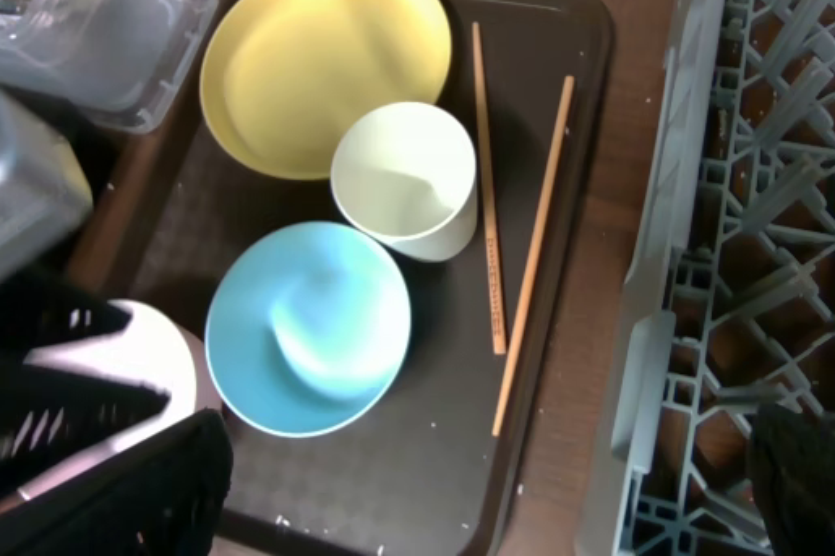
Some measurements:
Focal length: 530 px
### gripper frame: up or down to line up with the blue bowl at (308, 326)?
down

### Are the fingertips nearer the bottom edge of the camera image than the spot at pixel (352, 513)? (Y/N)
N

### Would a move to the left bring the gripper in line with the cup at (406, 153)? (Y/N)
Y

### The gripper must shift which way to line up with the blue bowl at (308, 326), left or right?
left

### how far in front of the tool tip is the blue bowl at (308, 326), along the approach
21.8 centimeters

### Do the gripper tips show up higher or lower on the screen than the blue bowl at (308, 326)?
lower

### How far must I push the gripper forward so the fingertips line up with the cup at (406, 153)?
24.1 centimeters

